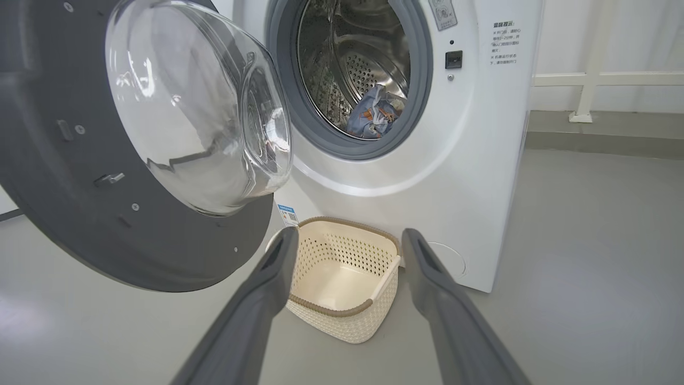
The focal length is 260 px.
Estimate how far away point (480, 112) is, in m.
0.339
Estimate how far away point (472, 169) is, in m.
0.386
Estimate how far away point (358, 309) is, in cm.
40.0
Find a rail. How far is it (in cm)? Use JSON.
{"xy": [603, 80], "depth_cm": 77.5}
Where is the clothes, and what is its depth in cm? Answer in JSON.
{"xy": [374, 114], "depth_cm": 52.7}
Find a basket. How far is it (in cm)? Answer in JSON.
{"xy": [342, 326], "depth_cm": 42.6}
